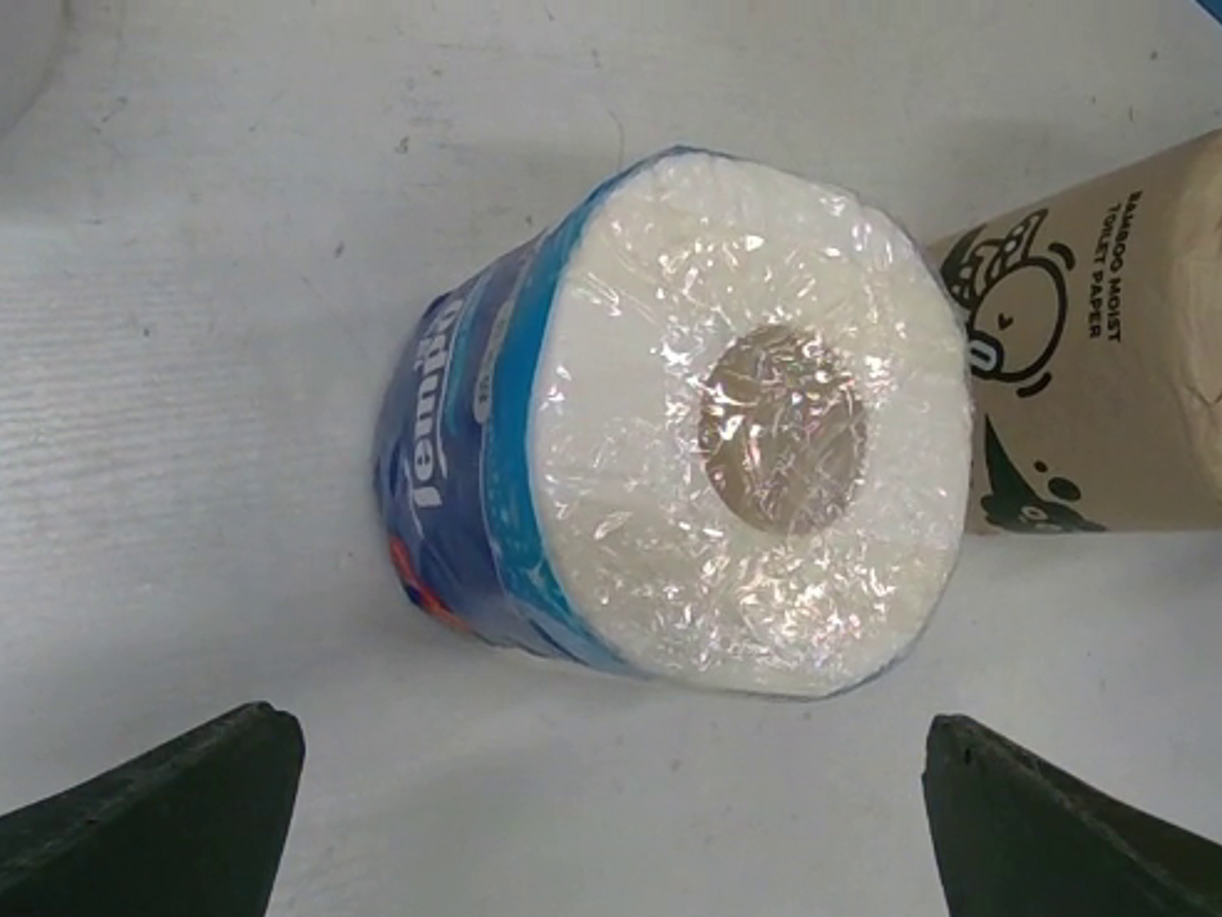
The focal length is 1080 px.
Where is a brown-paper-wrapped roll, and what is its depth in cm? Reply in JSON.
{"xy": [1185, 408], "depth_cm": 26.5}
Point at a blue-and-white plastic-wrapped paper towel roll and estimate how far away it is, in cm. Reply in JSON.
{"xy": [674, 428], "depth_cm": 19.6}
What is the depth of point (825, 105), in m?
0.347
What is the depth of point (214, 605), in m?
0.264
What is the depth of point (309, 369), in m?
0.272
